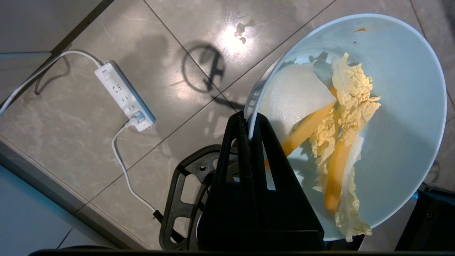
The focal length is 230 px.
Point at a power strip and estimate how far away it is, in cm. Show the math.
Location: (109, 74)
Edges: (103, 65), (149, 127)
Apparent size = √((149 − 103)² + (127 − 65)²) = 77 px
Physical size ≈ 21.6 cm
Depth = focal length × physical size ÷ apparent size = 230 × 21.6 ÷ 77 = 64.5 cm
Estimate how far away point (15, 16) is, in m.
0.370
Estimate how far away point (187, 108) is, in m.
0.740
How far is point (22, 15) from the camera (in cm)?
38.2
